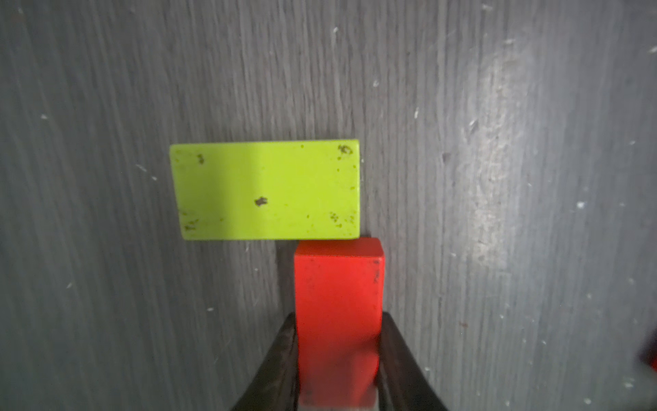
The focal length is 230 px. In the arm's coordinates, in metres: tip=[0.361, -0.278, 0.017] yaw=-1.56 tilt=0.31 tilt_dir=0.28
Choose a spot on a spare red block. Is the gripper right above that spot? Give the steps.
Spare red block: at (337, 281)
Spot straight below the gripper: (335, 327)
Error right in the image ≈ 0.003 m
Error up in the image ≈ 0.029 m
Image right, in the arm's axes = (cos(yaw), sin(yaw)) = (cos(-1.56), sin(-1.56)) = (0.011, -1.000)
Image up, in the arm's axes = (-sin(yaw), cos(yaw)) = (1.000, 0.011)
Move = error right × image right + error up × image up = 0.003 × (0.011, -1.000) + 0.029 × (1.000, 0.011) = (0.029, -0.003) m
New position = tip + move = (0.361, -0.278) + (0.029, -0.003) = (0.390, -0.281) m
Distance to move = √(0.029² + (-0.003)²) = 0.029 m
Lined up (within 0.02 m)? 0.029 ≥ 0.02, so no
